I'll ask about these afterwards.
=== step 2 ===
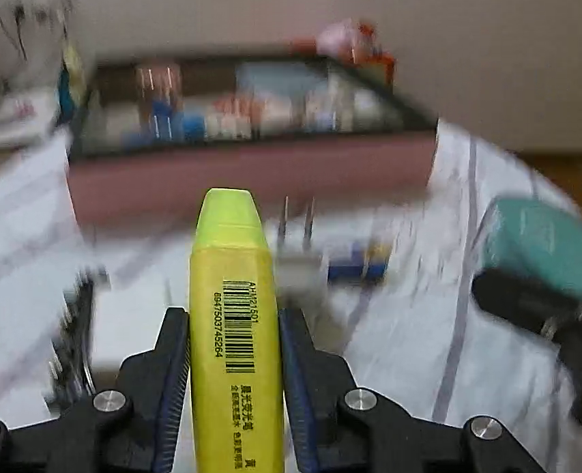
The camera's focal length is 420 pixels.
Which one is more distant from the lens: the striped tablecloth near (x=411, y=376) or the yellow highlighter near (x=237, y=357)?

The striped tablecloth is deeper.

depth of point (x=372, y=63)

Roughly 128.1 centimetres from the viewpoint.

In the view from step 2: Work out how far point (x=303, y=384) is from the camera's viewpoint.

8.6 centimetres from the camera.

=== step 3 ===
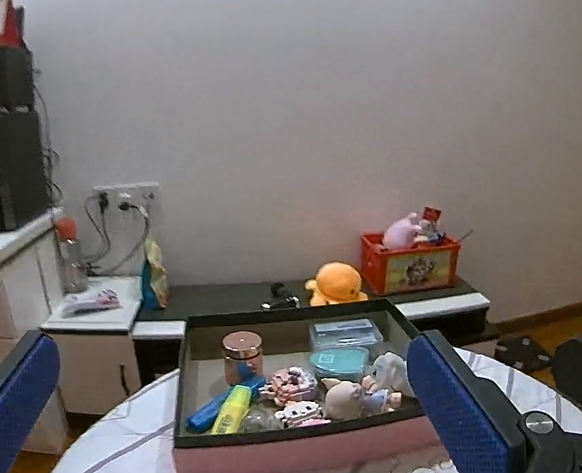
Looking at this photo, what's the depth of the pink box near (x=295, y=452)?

Somewhere near 33.0 centimetres.

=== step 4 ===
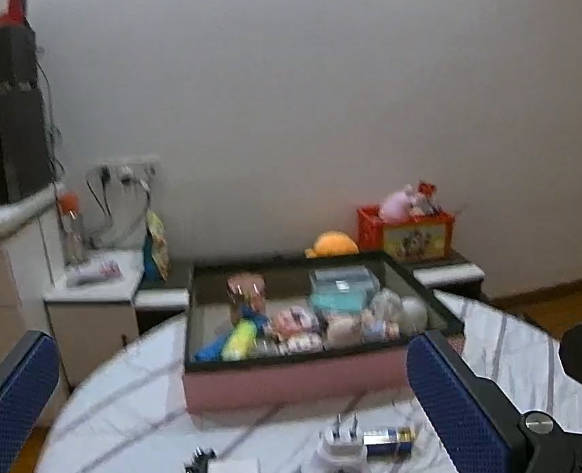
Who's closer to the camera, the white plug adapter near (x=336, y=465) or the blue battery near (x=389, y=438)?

The white plug adapter is nearer the lens.

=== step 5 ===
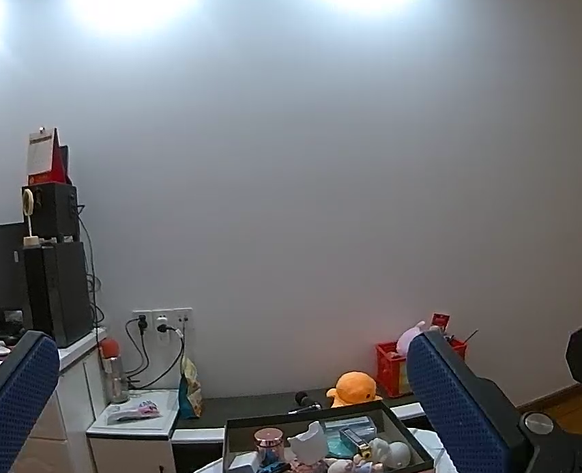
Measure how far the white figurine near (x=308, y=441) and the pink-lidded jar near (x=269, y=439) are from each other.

My estimate is 7.1 centimetres.

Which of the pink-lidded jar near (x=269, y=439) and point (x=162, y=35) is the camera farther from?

Point (x=162, y=35) is further away.

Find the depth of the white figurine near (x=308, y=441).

54.8 centimetres.

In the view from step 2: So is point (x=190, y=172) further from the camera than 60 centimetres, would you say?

No.

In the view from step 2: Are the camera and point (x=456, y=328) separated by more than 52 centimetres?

No.

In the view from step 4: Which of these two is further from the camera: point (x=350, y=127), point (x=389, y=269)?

Point (x=350, y=127) is the more distant one.

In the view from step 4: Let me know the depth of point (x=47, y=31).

Depth: 120.4 centimetres.

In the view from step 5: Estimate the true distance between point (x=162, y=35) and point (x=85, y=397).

Close to 147.3 centimetres.

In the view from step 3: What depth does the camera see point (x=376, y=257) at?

138.4 centimetres from the camera.

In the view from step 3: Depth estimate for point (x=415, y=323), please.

126.4 centimetres from the camera.

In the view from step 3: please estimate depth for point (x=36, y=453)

106.2 centimetres or so.

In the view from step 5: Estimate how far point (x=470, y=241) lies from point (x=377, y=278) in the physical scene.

That's roughly 45.6 centimetres.

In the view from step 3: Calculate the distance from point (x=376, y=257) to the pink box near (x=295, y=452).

Around 109.6 centimetres.

